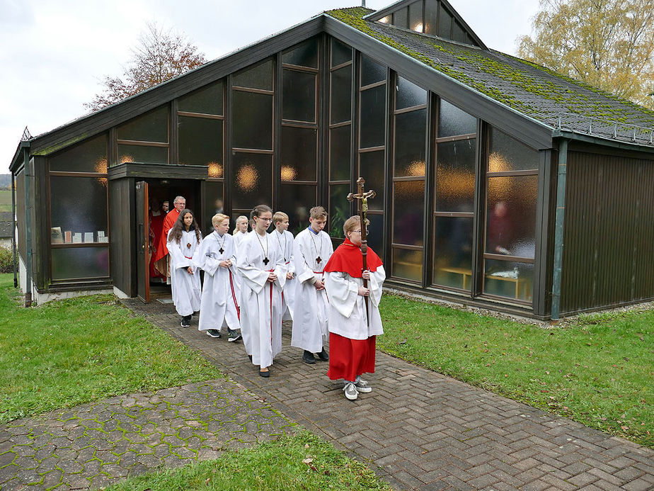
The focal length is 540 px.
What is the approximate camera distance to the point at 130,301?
36.5ft

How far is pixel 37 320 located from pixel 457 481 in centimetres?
855

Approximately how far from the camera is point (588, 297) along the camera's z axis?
9.80 metres

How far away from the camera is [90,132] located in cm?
1197

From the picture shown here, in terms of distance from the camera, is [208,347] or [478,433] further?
[208,347]

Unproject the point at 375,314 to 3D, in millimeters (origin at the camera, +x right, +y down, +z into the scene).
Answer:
(525, 751, 5863)

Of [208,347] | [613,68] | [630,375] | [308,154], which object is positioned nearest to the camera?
[630,375]

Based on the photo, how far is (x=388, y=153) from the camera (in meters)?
12.9

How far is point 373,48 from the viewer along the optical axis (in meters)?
13.0

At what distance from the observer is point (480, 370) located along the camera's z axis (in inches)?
267

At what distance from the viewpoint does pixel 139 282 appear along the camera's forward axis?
11.2 metres

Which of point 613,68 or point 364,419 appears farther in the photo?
point 613,68

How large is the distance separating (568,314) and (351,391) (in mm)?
5438

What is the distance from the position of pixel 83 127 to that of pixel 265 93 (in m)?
4.60

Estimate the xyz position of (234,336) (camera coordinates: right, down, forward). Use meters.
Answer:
(-1.43, 1.41, 8.40)

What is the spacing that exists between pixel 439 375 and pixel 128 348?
432cm

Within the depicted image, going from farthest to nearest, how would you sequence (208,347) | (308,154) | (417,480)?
(308,154)
(208,347)
(417,480)

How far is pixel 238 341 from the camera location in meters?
8.35

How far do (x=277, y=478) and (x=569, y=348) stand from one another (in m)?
5.38

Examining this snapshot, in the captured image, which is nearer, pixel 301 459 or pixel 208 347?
pixel 301 459

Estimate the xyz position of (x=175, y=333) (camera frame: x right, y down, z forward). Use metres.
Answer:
(-2.46, 1.43, 8.80)

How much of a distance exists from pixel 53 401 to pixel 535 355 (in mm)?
5997

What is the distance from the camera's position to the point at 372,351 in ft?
19.7
